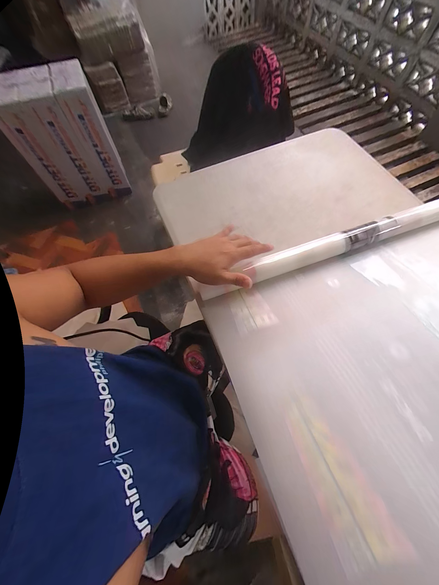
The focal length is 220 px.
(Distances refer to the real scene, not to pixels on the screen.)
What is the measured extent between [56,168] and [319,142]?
152.6 centimetres

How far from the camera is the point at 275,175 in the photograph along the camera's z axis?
0.619m

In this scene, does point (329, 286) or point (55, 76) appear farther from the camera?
point (55, 76)

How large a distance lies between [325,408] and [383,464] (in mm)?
82

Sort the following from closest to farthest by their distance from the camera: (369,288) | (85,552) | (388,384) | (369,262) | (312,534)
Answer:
1. (85,552)
2. (312,534)
3. (388,384)
4. (369,288)
5. (369,262)

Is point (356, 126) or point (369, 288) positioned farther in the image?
point (356, 126)

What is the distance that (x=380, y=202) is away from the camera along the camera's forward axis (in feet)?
1.819

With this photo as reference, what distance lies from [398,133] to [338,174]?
7.333 feet

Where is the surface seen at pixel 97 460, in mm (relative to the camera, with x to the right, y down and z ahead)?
(-118, 162, 217)

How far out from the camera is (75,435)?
0.209 metres

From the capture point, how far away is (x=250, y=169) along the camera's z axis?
24.57 inches

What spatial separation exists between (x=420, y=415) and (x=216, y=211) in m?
0.530

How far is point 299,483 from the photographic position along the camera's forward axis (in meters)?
0.278

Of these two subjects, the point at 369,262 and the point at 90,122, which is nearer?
the point at 369,262

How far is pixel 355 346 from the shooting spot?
0.357 meters

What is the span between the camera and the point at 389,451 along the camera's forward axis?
28.2 centimetres

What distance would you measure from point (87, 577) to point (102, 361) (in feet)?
0.615

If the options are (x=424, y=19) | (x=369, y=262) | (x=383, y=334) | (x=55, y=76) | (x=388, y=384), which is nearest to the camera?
(x=388, y=384)

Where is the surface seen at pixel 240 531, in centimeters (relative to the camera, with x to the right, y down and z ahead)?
(4.3, 48.3, 45.3)

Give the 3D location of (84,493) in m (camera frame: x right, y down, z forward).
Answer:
(-0.113, 0.169, 0.189)

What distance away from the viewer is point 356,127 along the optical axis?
84.00 inches

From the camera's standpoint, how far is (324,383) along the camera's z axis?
0.338 m

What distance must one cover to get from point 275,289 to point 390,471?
304 mm
